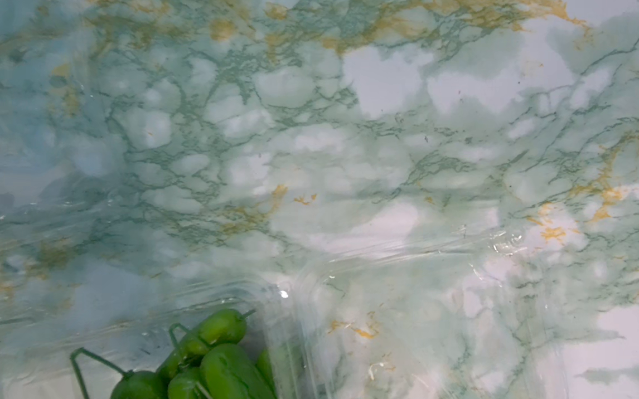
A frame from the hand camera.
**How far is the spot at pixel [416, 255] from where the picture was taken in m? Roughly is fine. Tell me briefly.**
Somewhere near 0.21 m.

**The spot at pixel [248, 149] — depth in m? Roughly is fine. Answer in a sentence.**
It's 0.24 m away.

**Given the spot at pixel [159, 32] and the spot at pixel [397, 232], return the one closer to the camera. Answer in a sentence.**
That would be the spot at pixel [397, 232].

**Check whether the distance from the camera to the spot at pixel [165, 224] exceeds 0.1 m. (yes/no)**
yes

